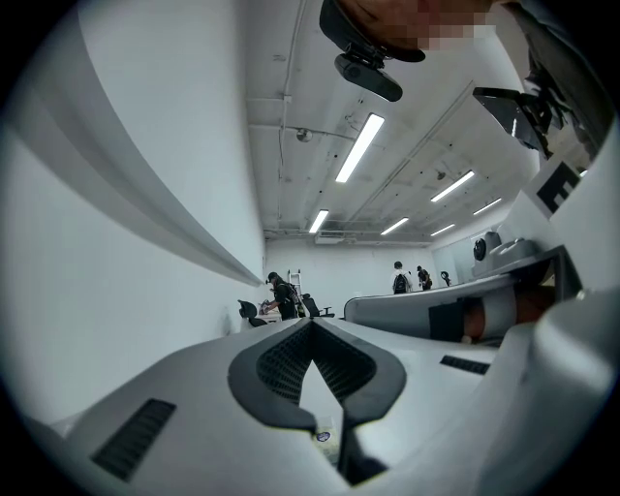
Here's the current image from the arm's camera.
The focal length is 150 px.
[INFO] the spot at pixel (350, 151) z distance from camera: 1.81 m.
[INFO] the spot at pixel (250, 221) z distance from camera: 2.30 m.
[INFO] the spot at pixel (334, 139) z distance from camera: 2.08 m.
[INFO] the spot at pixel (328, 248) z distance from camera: 5.79 m.
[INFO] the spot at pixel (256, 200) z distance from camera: 2.90 m.
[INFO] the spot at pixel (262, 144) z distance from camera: 1.86 m.
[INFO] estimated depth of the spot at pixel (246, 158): 1.74 m.
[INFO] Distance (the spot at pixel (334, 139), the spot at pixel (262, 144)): 1.18 m.
